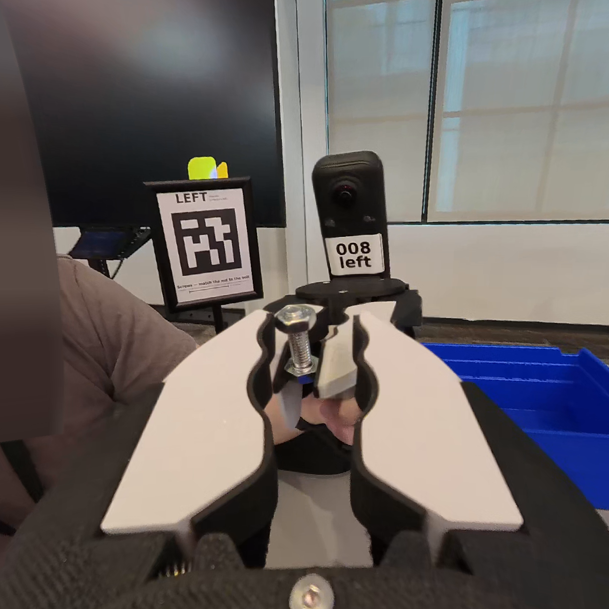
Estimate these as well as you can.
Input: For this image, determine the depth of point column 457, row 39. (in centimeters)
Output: 253.1 cm
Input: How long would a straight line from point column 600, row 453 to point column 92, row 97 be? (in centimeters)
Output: 193.2 cm
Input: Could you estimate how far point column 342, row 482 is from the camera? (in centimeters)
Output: 43.6 cm
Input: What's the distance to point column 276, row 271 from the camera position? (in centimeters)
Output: 296.6 cm
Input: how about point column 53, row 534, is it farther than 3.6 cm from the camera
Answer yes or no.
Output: yes
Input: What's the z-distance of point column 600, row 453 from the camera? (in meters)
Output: 0.346 m
